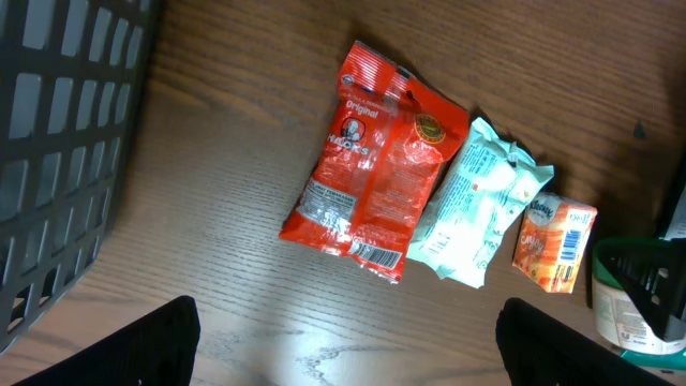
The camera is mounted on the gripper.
Straight-line from the fingertips, is the red snack bag at pixel (399,130) at most 30 centimetres away? Return a boolean. true
To back the gripper away from the pale green packet along the image's horizontal axis, should it move left or right? left
